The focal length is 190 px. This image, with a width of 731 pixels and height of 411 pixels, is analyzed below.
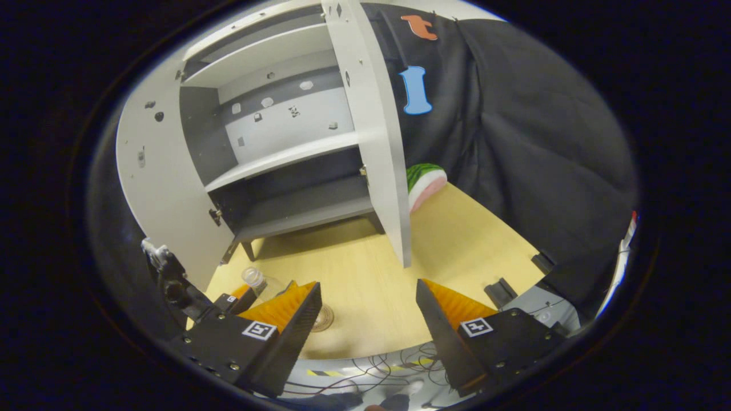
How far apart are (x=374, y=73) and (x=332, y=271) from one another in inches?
21.39

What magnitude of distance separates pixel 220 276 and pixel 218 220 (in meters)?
0.360

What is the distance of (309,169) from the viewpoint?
69.5 cm

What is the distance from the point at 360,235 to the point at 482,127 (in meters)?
0.877

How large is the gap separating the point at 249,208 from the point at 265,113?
0.460m

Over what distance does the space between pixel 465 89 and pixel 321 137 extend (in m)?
0.750

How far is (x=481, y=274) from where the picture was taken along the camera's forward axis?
0.374m

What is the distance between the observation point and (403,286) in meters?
0.423

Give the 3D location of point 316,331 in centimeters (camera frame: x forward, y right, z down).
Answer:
(34.7, -12.3, 34.3)

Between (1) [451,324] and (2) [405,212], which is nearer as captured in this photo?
(1) [451,324]

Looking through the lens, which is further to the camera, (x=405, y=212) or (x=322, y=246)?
(x=322, y=246)

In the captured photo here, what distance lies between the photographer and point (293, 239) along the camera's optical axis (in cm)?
68.2

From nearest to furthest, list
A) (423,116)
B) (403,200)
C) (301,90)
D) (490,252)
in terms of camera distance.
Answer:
1. (403,200)
2. (490,252)
3. (301,90)
4. (423,116)

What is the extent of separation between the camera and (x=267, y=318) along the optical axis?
0.081 meters

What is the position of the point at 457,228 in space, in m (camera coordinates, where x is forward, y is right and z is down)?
(0.526, 0.288, 0.067)

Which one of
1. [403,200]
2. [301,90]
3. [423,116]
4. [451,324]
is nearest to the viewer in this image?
[451,324]

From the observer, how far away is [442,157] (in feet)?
2.768

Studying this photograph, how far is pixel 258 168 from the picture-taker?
0.400 meters

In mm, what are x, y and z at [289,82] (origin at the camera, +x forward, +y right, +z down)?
(500, -303, -570)

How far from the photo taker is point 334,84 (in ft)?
1.782

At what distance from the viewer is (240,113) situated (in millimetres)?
507

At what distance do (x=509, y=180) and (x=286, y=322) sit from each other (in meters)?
1.066

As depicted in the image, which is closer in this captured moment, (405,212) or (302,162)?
(405,212)
